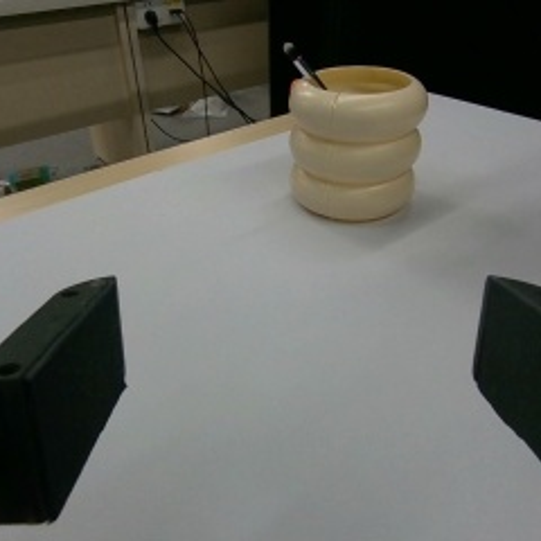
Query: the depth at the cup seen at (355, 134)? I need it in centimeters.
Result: 34.3 cm
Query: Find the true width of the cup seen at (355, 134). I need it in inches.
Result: 3.9 in
